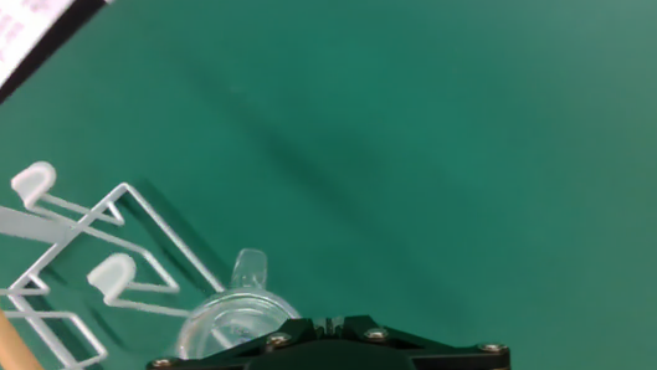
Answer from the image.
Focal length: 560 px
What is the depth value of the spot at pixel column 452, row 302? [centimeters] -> 44.5 cm
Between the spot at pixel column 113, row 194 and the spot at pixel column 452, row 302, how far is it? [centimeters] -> 29.9 cm
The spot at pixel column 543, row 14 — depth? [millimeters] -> 486 mm
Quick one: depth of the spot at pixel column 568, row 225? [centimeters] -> 44.7 cm
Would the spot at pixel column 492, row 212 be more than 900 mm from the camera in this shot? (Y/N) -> N
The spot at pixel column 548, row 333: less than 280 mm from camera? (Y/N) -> N
